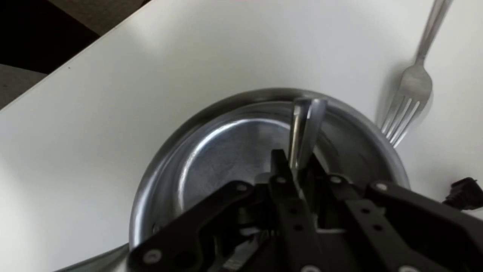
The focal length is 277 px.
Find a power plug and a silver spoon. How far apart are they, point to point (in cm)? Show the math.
Power plug: pixel (466, 193), depth ≈ 23.7 cm
Silver spoon: pixel (306, 126), depth ≈ 14.2 cm
Offset in the image plane ≈ 16.7 cm
Depth offset = 23.7 - 14.2 = 9.5 cm
Total distance = √(offset in the image plane² + depth offset²) = √(16.7² + 9.5²) = 19.2 cm
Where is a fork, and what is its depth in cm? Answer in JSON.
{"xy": [414, 83], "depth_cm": 22.7}
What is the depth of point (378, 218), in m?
0.093
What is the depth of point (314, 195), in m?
0.140
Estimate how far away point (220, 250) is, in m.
0.106
